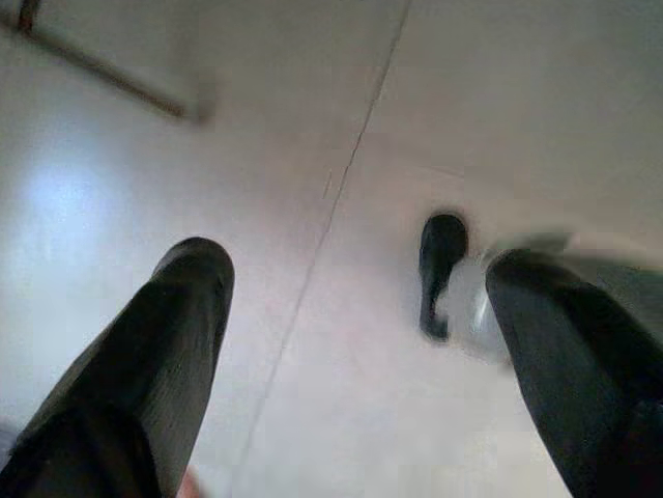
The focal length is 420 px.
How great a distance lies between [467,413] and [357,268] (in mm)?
285

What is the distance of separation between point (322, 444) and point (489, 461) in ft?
0.868

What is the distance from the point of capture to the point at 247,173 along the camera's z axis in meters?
0.622

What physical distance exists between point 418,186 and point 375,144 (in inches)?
3.40

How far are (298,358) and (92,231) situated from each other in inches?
14.88

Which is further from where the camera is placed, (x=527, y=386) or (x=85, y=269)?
(x=85, y=269)

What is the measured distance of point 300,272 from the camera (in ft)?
2.098

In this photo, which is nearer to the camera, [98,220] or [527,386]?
[527,386]

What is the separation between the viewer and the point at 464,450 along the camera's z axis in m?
0.659

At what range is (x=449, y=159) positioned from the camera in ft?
1.998

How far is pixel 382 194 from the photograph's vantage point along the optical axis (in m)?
0.619

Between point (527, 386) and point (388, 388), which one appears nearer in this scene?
point (527, 386)

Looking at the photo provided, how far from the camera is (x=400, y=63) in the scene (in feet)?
1.953

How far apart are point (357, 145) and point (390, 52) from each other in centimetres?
13.8

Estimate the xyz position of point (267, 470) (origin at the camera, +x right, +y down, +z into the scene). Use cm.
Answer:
(-10.8, 35.7, 67.7)

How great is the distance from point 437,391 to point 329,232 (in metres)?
0.297

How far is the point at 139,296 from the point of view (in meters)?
0.073

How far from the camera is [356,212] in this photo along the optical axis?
0.624 meters

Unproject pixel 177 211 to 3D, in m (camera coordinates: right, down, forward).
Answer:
(-0.238, -0.058, 0.637)

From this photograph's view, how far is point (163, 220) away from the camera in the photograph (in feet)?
2.102

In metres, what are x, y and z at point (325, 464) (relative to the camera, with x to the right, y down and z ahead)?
(-0.014, 0.343, 0.671)
